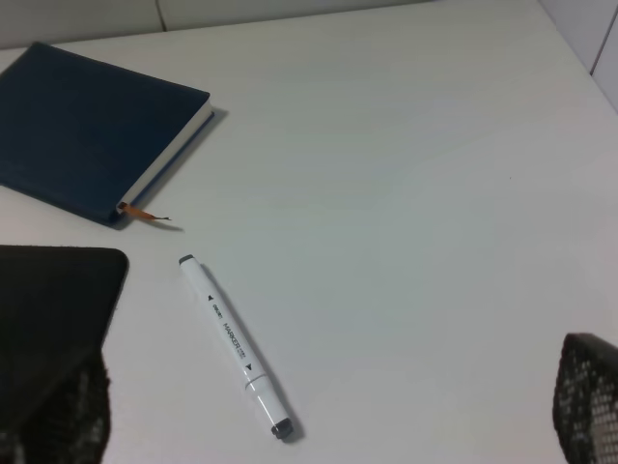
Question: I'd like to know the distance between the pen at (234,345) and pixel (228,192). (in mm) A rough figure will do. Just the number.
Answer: 154

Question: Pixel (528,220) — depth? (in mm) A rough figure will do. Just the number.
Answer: 464

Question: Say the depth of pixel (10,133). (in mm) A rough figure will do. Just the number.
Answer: 526

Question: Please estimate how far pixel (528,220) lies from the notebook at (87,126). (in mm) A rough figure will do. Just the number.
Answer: 384

